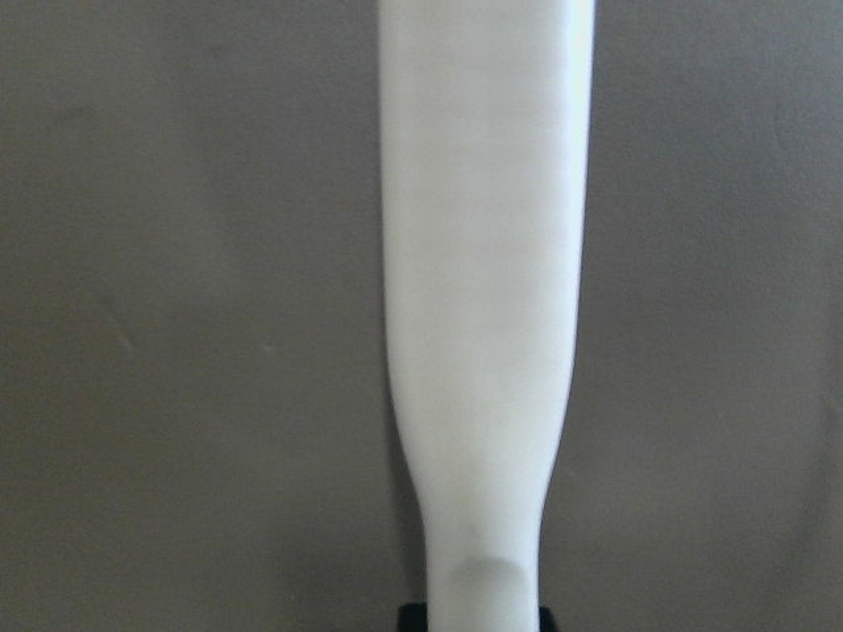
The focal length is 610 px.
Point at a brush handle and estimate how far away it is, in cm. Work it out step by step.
Location: (488, 78)
Endpoints: (387, 316), (574, 316)
Size in pixels = 574 - 387 = 187 px
Actual size ~ 4.2 cm
Distance = focal length * actual size / size in pixels = 610 * 4.2 / 187 = 13.7 cm
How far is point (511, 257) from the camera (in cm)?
12.6
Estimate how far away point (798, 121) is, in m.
0.189
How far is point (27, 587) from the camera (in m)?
0.217
